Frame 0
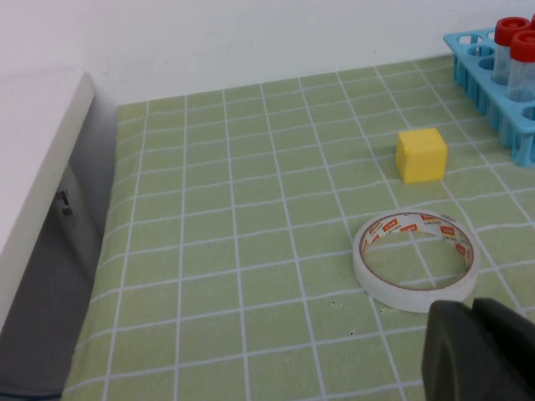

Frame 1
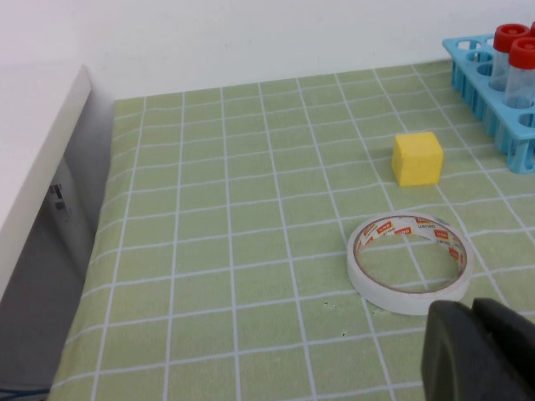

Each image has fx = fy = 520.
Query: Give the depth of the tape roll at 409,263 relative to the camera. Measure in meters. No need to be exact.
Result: 0.43 meters
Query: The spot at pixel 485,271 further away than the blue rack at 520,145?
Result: no
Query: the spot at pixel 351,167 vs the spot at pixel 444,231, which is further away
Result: the spot at pixel 351,167
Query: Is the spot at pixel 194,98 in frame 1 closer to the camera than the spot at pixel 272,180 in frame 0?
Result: no
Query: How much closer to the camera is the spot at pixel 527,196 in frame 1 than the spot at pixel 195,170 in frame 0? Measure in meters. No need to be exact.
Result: 0.09 meters
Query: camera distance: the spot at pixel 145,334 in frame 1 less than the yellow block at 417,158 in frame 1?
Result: yes
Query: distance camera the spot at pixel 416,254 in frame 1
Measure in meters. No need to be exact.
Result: 0.44 meters
